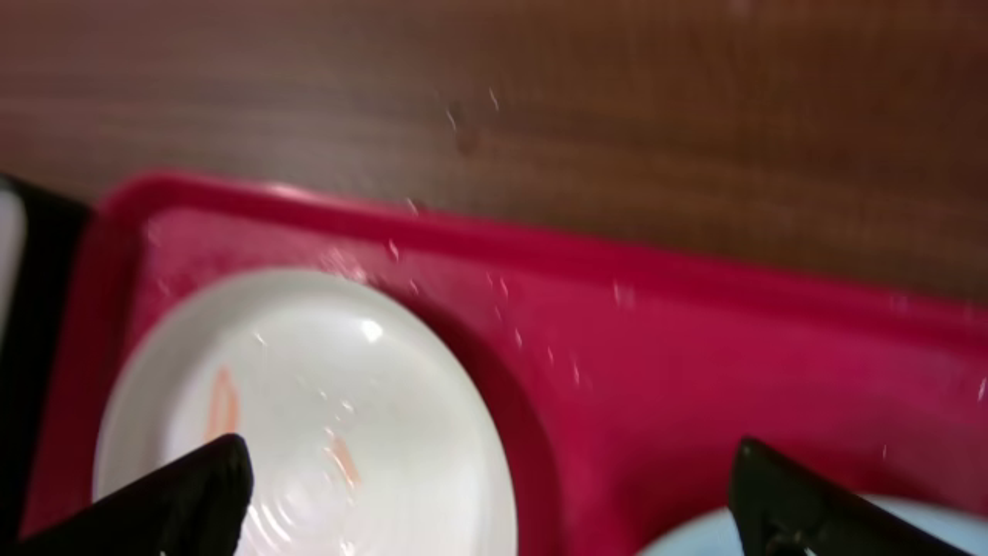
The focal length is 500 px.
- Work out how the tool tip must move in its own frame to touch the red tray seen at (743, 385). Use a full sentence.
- In the gripper frame, the offset from the fingertips to the red tray seen at (743, 385) is 89 mm right, 36 mm down and 72 mm forward.
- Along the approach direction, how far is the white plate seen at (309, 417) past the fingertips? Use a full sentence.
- For the fingertips to be even with the white plate, the arm must advance 95 mm.
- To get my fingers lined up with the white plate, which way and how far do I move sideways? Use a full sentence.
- The horizontal offset in the image from the tool tip to the white plate is 77 mm left.
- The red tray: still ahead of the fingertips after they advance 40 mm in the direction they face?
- Yes.
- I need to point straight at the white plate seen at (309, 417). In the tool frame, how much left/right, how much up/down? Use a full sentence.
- In the gripper's frame, pointing the fingers straight at the white plate seen at (309, 417) calls for a shift of 77 mm left and 71 mm down.
